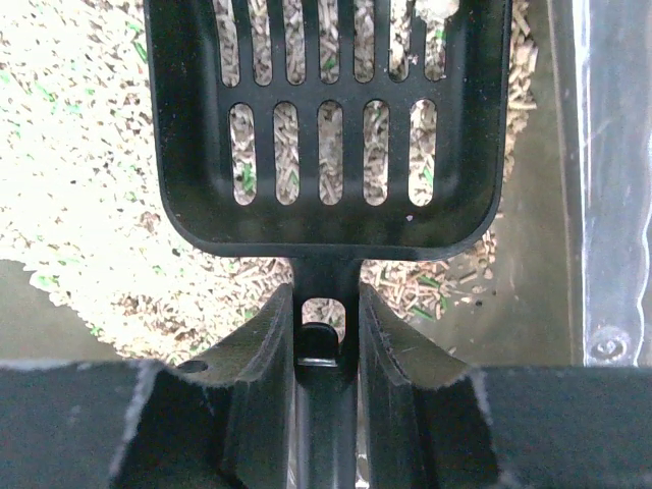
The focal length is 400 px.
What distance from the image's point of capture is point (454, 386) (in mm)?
42

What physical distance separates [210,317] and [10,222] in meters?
0.100

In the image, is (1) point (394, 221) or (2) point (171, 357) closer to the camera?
(1) point (394, 221)

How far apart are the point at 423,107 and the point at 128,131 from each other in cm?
11.0

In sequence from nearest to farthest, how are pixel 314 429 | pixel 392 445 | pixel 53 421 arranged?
pixel 53 421 < pixel 392 445 < pixel 314 429

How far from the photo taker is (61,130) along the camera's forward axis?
6.16 inches

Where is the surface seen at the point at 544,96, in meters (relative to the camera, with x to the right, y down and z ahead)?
(0.068, -0.047, 0.128)

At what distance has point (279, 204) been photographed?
0.452 feet

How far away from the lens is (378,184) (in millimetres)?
139

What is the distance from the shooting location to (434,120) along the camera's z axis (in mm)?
137

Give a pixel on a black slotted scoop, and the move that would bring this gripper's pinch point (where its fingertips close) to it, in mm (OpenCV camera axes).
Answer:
[326,229], offset (-1, -21, -19)

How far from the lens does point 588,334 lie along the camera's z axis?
93 millimetres

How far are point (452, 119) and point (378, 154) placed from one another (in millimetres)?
27

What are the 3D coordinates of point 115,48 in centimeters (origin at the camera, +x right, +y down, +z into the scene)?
(-7.7, -6.9, 14.1)

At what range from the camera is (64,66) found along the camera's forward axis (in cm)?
14.7

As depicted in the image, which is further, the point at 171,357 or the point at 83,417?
the point at 171,357

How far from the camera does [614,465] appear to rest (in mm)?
30

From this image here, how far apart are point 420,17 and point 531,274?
10.7 cm
